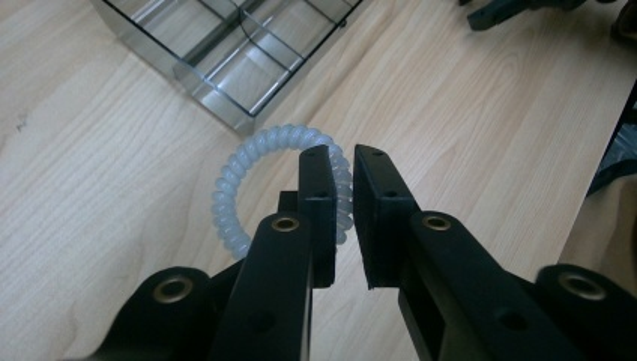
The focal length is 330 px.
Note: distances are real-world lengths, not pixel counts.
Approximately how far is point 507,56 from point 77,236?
0.357m

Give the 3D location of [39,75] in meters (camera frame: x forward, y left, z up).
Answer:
(0.203, 0.175, 0.066)

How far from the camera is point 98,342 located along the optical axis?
0.591 ft

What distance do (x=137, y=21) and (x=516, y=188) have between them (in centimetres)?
31.0

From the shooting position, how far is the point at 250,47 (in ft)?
0.771

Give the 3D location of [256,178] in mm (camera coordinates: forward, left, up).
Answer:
(218, 42, 2)

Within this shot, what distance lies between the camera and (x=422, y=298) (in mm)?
74

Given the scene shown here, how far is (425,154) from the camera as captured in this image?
251 millimetres

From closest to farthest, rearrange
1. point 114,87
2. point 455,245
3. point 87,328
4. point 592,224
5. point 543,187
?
point 455,245, point 87,328, point 114,87, point 543,187, point 592,224

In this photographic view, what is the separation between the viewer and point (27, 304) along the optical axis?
177 millimetres

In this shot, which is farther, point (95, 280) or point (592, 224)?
point (592, 224)

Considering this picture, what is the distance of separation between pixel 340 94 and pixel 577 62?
0.244m

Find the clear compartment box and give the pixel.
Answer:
(233, 51)

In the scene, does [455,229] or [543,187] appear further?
[543,187]

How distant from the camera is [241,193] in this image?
0.703ft

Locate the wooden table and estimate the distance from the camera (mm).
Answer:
[466, 136], 263 mm

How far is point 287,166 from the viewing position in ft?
0.738

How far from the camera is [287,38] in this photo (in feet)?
0.801

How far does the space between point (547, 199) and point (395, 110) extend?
148mm
